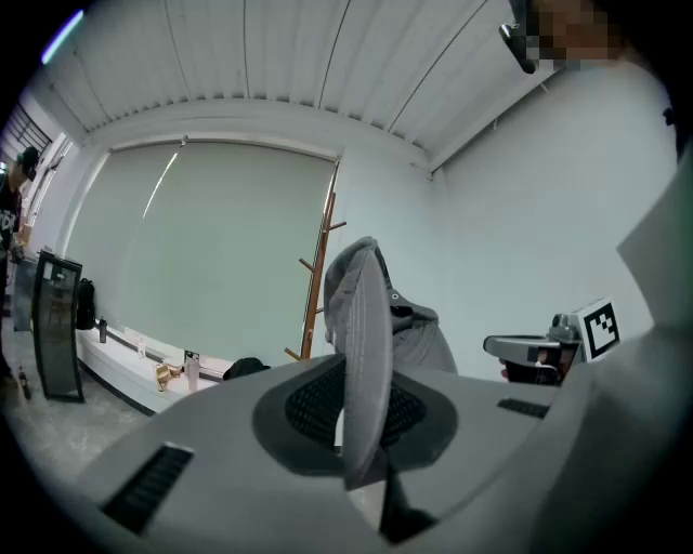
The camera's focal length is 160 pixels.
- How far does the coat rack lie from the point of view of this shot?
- 67.5 cm
